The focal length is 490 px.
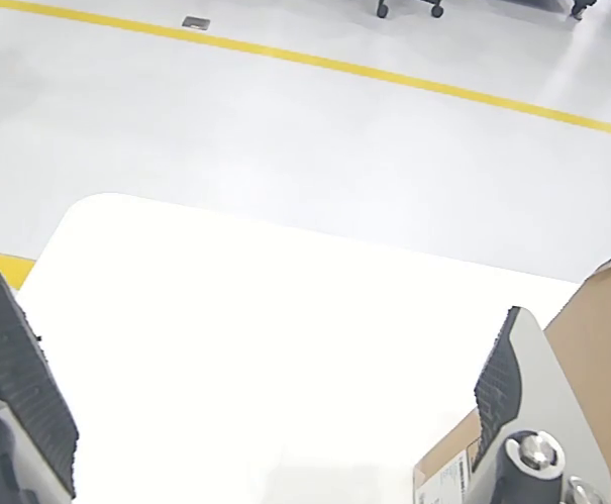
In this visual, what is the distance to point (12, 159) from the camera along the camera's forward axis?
4.712 ft

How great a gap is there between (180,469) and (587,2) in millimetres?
3748

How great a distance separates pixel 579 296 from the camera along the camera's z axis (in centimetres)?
23.8

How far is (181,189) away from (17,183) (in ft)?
1.589

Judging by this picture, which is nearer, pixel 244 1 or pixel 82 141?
pixel 82 141

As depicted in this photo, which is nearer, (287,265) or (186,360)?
(186,360)

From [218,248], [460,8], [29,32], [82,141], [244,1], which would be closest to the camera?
[218,248]

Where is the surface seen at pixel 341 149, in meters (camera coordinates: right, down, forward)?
(0.129, -0.364, 1.779)

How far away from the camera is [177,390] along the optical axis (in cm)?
41.9

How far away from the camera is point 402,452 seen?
423 millimetres

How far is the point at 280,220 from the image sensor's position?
1.476 m

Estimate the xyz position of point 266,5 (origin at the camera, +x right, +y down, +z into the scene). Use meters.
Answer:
(-0.200, -1.237, 2.488)

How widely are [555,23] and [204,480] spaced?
3535 millimetres

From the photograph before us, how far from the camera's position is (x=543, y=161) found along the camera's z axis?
1994 mm

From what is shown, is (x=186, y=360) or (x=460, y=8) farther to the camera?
(x=460, y=8)

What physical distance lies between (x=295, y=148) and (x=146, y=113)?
54.4 cm

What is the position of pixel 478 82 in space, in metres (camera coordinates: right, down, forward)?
(0.795, -0.781, 2.338)

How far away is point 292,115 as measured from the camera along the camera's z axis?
6.132 ft

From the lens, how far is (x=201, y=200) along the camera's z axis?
4.820ft

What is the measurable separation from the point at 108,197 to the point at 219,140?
1.154 metres

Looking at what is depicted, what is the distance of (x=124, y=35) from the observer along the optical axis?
2047mm

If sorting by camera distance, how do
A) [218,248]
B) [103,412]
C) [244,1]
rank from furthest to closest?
[244,1] → [218,248] → [103,412]

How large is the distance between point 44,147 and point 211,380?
1.381m
